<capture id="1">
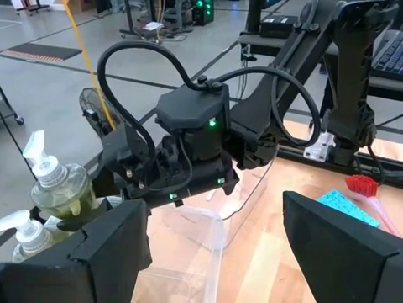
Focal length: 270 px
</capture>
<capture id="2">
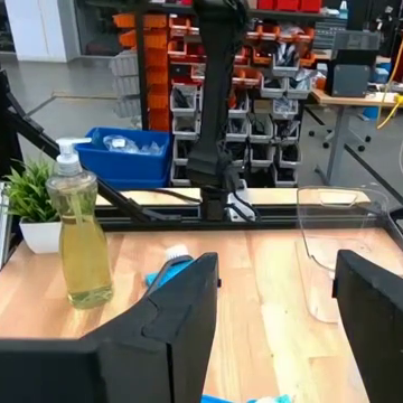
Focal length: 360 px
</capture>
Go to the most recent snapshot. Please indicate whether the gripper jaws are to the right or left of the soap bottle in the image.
right
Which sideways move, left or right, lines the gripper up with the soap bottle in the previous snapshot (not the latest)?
left
